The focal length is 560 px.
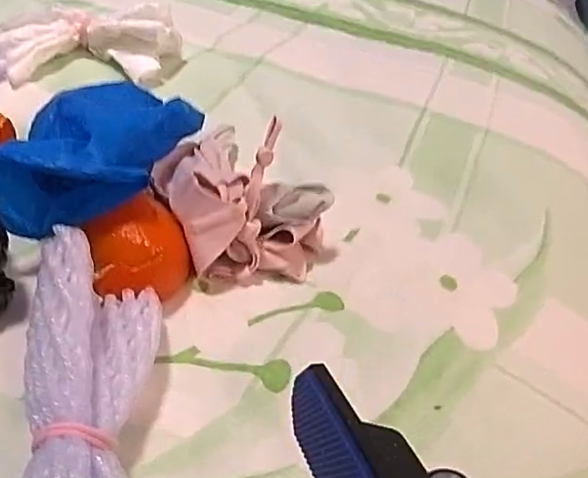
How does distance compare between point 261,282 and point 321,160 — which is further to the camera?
point 321,160

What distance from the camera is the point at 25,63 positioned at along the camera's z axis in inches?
13.57

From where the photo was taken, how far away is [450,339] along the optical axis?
0.760 feet

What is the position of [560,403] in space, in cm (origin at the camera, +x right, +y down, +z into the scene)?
(12.0, 6.9, 21.7)

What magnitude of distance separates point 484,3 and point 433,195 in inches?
13.38

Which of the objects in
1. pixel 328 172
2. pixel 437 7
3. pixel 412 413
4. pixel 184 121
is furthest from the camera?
pixel 437 7

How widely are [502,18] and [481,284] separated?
14.36 inches

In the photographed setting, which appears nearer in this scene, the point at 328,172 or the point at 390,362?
the point at 390,362

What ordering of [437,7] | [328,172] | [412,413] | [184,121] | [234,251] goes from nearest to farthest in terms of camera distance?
[412,413]
[234,251]
[184,121]
[328,172]
[437,7]

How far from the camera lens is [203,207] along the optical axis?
0.760ft

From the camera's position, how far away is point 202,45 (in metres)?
0.415

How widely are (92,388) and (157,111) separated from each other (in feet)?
0.501

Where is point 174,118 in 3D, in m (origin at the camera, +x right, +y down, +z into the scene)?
(-0.059, -0.061, 0.275)

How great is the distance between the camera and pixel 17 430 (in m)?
0.173

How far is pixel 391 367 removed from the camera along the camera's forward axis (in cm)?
22.0

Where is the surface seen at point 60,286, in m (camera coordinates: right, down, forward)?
(-0.077, 0.016, 0.173)

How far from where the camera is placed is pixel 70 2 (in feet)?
1.469

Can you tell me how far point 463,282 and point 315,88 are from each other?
187 millimetres

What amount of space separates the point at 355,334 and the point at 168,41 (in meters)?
0.250

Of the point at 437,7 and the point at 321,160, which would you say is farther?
the point at 437,7

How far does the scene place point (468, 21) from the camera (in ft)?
1.585

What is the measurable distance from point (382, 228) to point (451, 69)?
0.198m

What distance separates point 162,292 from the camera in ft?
0.732
